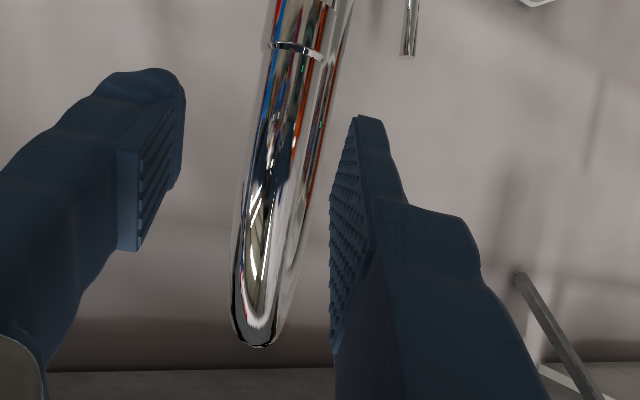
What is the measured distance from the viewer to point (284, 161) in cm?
15.3

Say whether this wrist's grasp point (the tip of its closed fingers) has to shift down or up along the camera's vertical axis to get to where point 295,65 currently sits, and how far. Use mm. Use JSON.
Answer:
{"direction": "up", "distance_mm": 33}

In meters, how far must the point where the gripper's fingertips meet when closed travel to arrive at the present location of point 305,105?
0.025

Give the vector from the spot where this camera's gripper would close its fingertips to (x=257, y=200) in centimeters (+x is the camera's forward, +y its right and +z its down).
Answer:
(1.0, -2.8, 1.4)

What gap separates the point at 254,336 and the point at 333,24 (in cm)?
13.5

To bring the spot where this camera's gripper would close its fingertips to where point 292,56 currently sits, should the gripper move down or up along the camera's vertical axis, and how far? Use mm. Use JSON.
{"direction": "up", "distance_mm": 36}

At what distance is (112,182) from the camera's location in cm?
9.1

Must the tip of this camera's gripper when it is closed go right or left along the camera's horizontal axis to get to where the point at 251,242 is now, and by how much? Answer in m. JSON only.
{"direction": "left", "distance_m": 0.031}

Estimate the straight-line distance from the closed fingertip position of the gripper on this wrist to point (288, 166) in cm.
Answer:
2.0

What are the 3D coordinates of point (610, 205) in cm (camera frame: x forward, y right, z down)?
(65.2, 43.5, 0.8)

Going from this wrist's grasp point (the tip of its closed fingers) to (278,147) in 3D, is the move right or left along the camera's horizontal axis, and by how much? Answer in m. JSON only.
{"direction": "left", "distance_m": 0.021}

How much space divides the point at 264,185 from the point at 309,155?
190 millimetres

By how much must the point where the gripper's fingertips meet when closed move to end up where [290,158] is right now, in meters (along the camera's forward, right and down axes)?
(0.010, -0.017, -0.001)

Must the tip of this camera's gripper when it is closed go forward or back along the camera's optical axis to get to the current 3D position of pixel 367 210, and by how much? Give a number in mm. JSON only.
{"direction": "back", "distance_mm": 55}

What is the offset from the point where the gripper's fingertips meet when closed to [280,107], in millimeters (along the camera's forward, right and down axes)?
(7, -20, -18)

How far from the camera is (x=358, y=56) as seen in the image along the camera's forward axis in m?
0.424

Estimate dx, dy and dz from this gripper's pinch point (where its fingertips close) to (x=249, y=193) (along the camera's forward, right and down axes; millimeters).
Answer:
(11, -31, 12)

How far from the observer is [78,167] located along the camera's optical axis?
0.260 feet

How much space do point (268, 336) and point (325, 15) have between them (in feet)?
0.457

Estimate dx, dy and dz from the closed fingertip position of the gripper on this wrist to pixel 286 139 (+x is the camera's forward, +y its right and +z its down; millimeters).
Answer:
(8, -18, -7)
